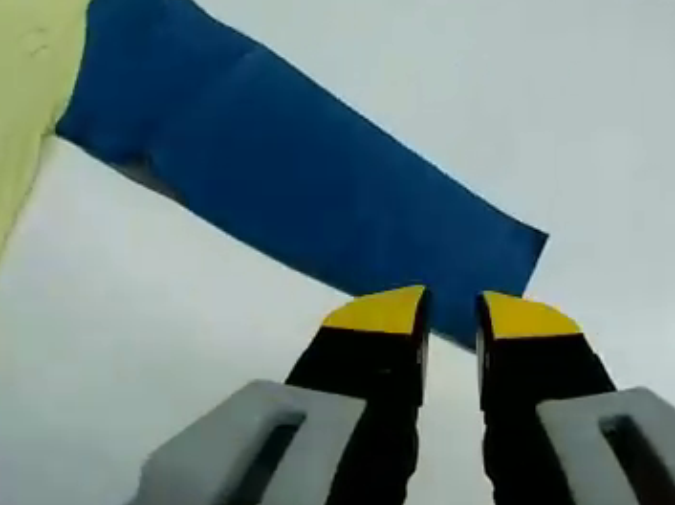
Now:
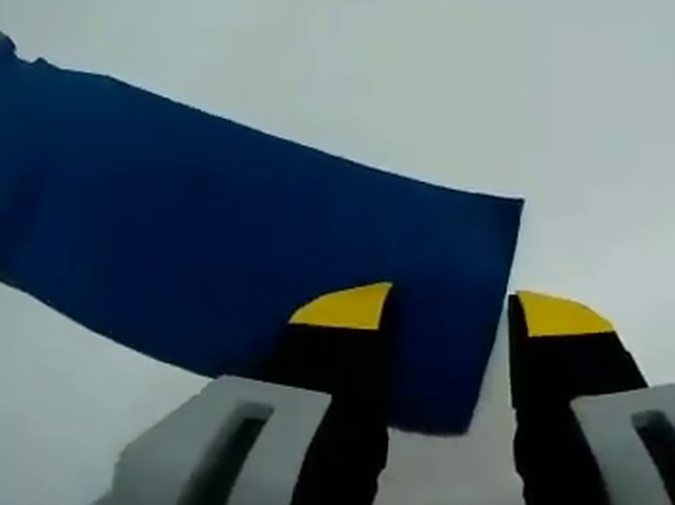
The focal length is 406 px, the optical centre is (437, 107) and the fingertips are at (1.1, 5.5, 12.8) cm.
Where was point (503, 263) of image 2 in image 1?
[520, 285]
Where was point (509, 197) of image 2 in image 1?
[539, 230]
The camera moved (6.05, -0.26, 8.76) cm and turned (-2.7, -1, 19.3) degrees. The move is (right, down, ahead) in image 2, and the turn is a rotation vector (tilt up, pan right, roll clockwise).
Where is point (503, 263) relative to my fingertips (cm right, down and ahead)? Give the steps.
Same point in image 1: (520, 285)
Lens distortion: too large to triangulate
Depth ≈ 13.4 cm
Right of the camera ≈ 2.3 cm
Down from the camera ≈ 5.5 cm
Offset = (right, down, depth) - fingertips = (2.3, 5.5, 13.4) - (1.1, 5.5, 12.8) = (1.2, 0.0, 0.6) cm
Would the fingertips close on that exact spot? maybe
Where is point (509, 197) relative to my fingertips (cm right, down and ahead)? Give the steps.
Same point in image 1: (539, 230)
Lens distortion: too large to triangulate
Depth ≈ 15.5 cm
Right of the camera ≈ 2.8 cm
Down from the camera ≈ 3.6 cm
Offset = (right, down, depth) - fingertips = (2.8, 3.6, 15.5) - (1.1, 5.5, 12.8) = (1.7, -1.9, 2.7) cm
Would the fingertips close on that exact spot? no
